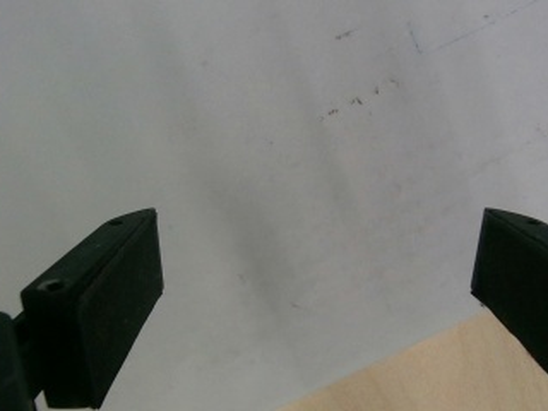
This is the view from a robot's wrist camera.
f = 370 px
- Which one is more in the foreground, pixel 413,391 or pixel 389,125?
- pixel 389,125
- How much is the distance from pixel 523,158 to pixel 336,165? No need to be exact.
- approx. 9cm
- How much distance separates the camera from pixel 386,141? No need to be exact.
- approx. 16cm
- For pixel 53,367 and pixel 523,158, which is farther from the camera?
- pixel 523,158
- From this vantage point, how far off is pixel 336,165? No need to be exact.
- approx. 16cm
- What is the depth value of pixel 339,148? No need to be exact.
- approx. 16cm
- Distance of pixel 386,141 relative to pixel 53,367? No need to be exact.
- approx. 14cm
